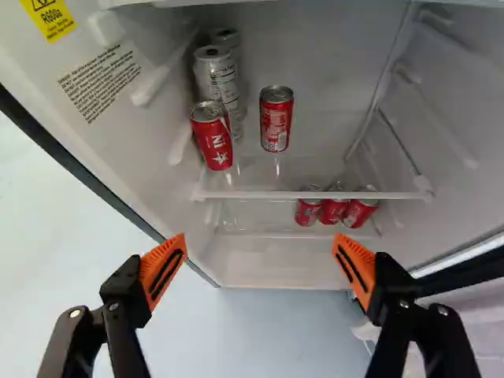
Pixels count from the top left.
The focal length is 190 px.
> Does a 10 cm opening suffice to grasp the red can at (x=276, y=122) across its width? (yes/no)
yes
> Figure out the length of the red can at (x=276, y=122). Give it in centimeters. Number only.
11.0
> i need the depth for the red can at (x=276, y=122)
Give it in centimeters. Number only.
31.4
